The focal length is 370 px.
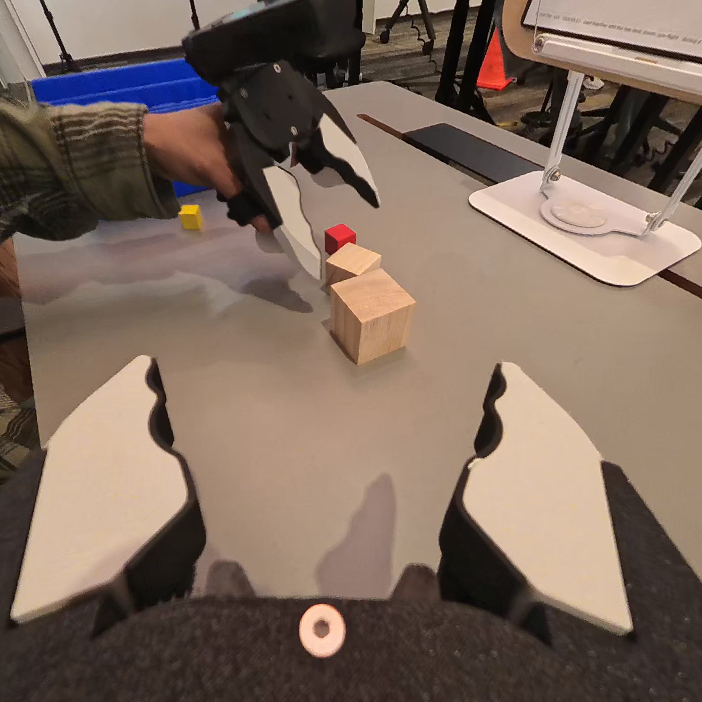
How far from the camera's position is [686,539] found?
0.770ft

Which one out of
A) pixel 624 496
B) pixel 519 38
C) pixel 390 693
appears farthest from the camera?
pixel 519 38

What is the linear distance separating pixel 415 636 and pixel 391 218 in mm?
482

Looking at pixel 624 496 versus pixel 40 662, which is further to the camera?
pixel 624 496

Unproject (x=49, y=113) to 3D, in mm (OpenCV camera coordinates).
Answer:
(-225, -174, 268)

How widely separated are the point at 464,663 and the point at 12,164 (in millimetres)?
388

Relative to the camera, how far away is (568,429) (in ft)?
0.308

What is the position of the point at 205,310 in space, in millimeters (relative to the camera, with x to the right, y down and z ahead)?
(-146, -39, 355)

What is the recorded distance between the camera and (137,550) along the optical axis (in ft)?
0.187

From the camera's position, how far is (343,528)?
22.6 cm

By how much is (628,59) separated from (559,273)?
178 millimetres

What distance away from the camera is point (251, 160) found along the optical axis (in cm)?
27.1

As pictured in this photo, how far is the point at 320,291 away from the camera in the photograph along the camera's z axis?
38.1 centimetres

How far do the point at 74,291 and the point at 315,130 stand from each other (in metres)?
0.288

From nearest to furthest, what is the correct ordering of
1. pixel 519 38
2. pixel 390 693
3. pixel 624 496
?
pixel 390 693 → pixel 624 496 → pixel 519 38

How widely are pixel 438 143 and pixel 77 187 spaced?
1.800ft

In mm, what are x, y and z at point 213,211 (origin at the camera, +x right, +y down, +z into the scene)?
(-183, -179, 480)

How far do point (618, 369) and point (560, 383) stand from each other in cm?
5.6

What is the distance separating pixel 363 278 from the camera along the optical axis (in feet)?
1.033

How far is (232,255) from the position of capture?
0.417 m

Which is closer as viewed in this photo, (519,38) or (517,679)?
(517,679)

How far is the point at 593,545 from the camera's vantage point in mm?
66
